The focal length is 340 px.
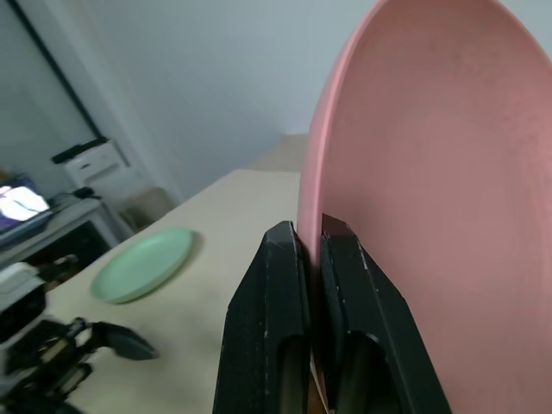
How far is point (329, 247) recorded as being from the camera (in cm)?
7.3

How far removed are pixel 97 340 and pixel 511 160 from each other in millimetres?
322

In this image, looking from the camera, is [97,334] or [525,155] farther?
[97,334]

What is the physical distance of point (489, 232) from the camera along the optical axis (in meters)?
0.155

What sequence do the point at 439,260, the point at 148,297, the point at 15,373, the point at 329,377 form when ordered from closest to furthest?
1. the point at 329,377
2. the point at 439,260
3. the point at 15,373
4. the point at 148,297

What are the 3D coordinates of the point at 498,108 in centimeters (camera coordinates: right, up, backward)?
(11.1, 4.8, -16.4)

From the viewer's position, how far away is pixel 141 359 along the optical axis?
0.911ft

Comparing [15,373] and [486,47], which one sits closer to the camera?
[486,47]

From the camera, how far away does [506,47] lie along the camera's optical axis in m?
0.152

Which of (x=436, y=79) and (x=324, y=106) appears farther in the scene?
(x=436, y=79)

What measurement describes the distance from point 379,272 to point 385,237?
0.052 m

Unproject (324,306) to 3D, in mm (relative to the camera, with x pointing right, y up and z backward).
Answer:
(11, -20, -69)

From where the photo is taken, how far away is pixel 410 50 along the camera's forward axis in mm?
124

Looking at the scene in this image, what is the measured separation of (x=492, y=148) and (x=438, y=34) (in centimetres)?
6.6

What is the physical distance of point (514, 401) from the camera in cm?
12.4

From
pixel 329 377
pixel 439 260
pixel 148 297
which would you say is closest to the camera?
pixel 329 377

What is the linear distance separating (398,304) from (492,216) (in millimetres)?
124

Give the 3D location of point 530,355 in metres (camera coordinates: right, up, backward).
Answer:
(0.107, -0.062, -0.140)

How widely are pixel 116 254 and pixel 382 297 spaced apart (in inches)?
28.84

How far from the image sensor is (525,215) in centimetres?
16.5

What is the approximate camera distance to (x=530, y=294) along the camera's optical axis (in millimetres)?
155

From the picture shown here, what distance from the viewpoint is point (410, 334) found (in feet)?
0.198

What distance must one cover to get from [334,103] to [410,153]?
63 mm
